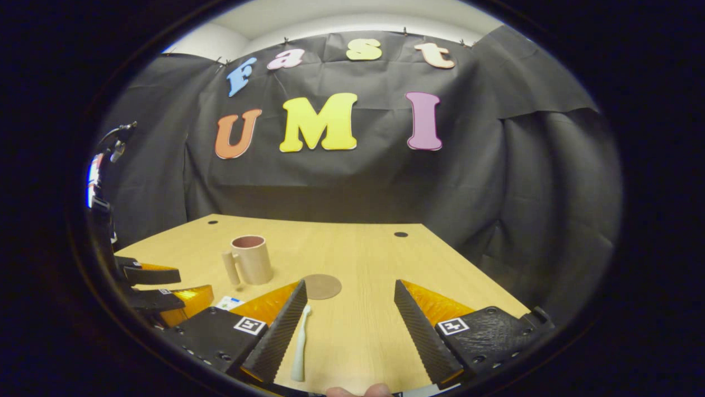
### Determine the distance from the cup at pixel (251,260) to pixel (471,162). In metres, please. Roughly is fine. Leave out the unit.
0.86

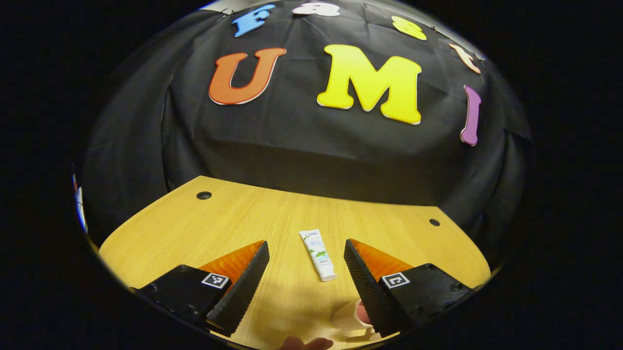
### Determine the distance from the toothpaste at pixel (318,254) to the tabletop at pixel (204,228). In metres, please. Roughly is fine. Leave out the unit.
0.25

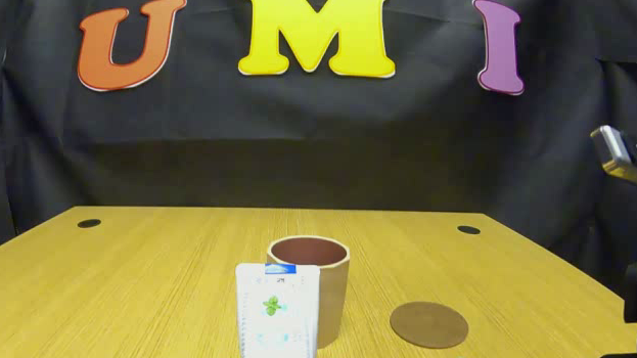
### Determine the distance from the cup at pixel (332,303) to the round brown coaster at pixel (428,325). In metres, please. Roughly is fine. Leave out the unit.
0.12

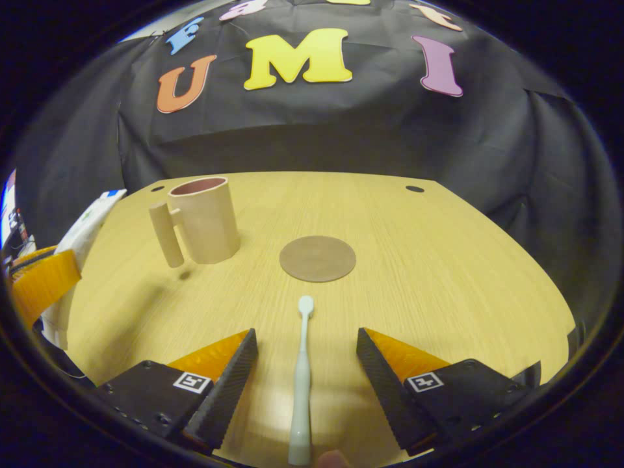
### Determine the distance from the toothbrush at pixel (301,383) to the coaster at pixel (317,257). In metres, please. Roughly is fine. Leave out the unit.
0.16

